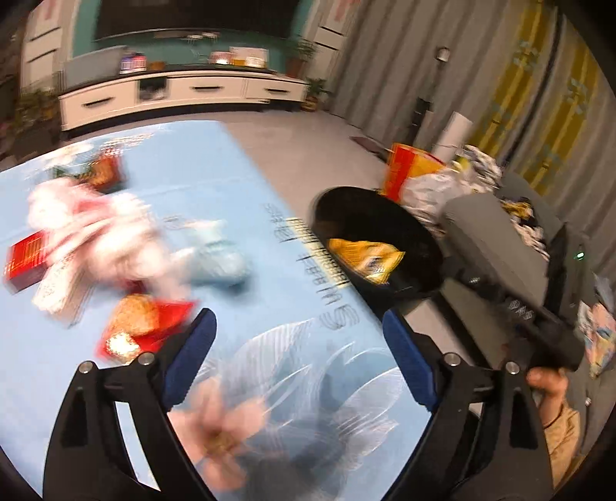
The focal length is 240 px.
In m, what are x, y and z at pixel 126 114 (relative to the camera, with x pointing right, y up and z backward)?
(-1.228, 0.957, -1.156)

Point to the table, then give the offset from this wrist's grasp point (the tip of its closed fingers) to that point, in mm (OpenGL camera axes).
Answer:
[231, 174], offset (-98, 145, -200)

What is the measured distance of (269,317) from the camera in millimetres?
202

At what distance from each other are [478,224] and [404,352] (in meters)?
0.753

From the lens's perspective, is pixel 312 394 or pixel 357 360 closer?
pixel 312 394

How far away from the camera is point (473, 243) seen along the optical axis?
0.558 metres

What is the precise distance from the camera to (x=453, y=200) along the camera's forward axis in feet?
2.194

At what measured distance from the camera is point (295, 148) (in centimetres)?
143.3

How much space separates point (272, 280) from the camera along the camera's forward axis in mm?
229

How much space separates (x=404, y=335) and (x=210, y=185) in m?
0.295

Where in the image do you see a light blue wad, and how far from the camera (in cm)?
[220, 258], 18.1 cm

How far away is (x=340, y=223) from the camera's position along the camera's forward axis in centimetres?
42.1

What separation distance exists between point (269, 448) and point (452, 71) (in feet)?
7.338

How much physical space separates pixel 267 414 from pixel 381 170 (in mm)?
1707

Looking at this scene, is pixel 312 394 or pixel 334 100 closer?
pixel 312 394

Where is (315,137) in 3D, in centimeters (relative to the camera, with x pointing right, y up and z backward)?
(13.0, 83.9, -166.7)

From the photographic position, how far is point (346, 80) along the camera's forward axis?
2.051m

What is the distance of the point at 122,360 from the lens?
0.128 metres

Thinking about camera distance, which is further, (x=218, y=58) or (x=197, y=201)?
(x=218, y=58)
